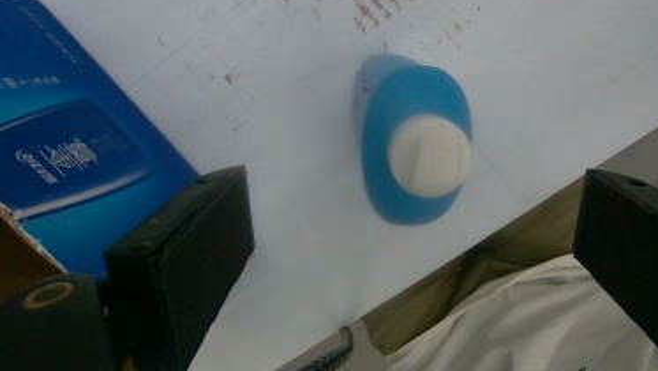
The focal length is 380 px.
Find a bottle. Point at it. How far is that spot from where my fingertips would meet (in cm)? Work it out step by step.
Where the fingertips would meet: pixel (406, 185), depth ≈ 11.4 cm
Bottle: pixel (415, 147), depth ≈ 14.5 cm
Ahead = object depth − fingertip depth = 14.5 − 11.4 = 3.1 cm
Right of the fingertips ≈ 0.6 cm
Down from the fingertips ≈ -1.2 cm
Straight-line distance = √(ahead² + right² + down²) = √(3.1² + 0.6² + (-1.2)²) = 3.4 cm
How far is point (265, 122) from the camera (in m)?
0.327
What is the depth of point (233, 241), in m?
0.092
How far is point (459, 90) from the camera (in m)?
0.178
